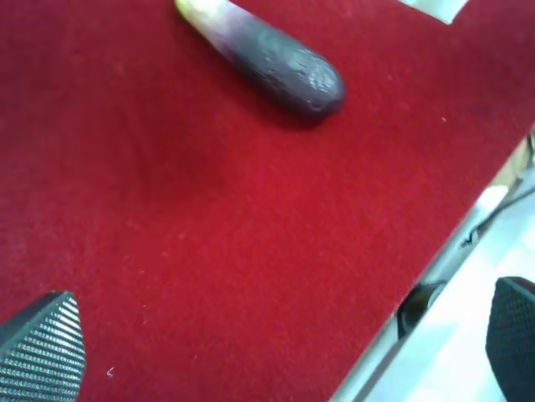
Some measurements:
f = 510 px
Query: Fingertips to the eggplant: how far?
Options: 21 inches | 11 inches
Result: 11 inches
